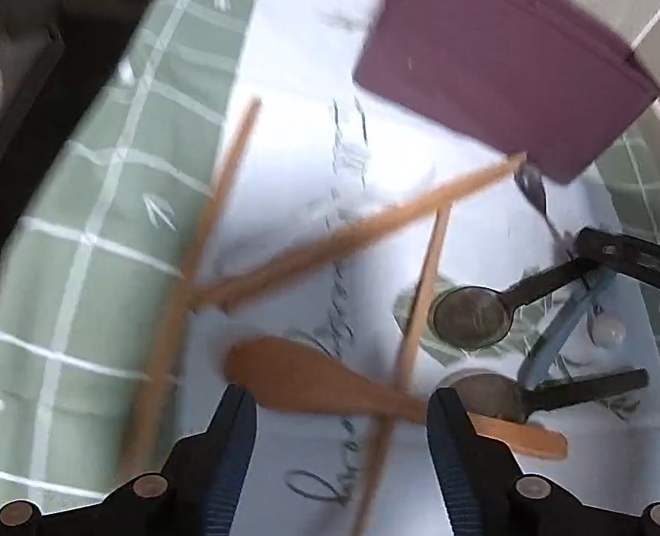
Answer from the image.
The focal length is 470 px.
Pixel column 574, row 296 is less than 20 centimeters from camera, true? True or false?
False.

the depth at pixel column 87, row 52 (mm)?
234 millimeters.

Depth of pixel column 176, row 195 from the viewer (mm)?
200 millimeters.

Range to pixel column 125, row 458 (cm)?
14.3 centimeters.

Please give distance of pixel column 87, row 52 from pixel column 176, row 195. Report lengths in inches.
5.1 inches.

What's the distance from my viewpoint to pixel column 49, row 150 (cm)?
19.5 centimeters.

